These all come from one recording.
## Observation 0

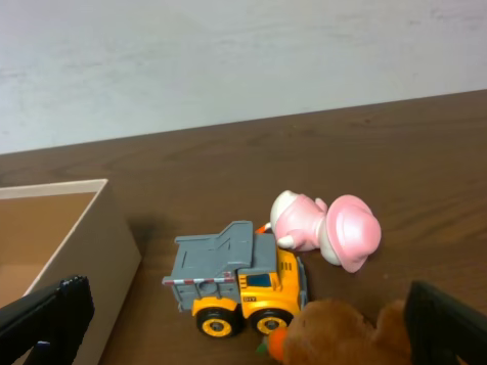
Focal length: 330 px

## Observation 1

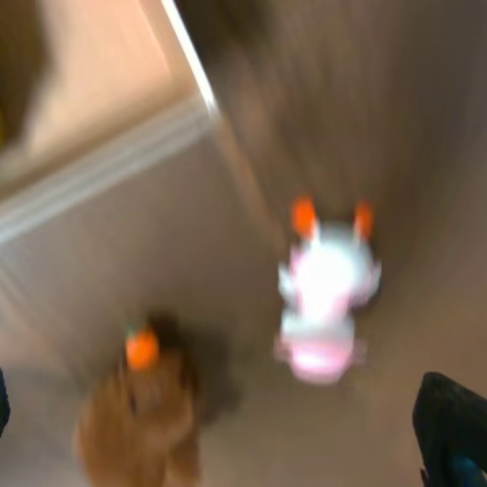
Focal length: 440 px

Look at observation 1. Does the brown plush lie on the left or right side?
left
